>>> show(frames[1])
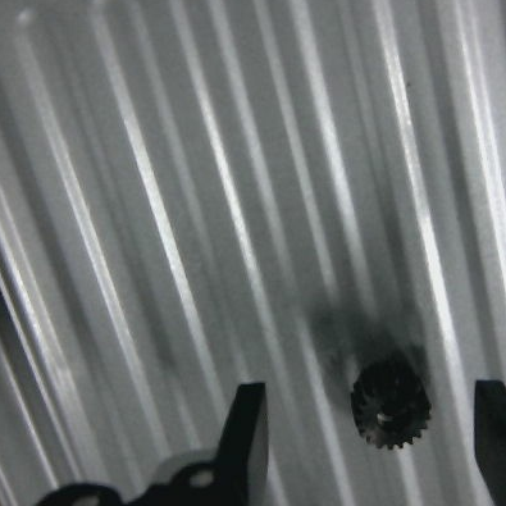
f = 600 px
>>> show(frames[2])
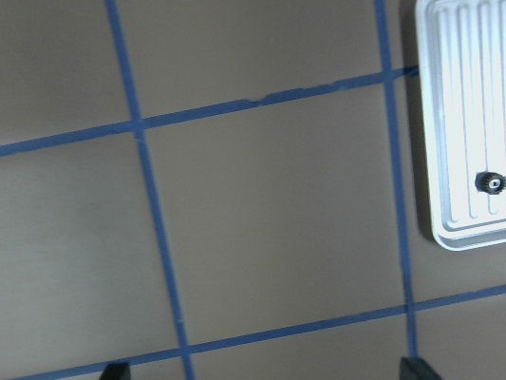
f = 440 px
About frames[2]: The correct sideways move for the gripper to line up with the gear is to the right.
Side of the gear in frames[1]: right.
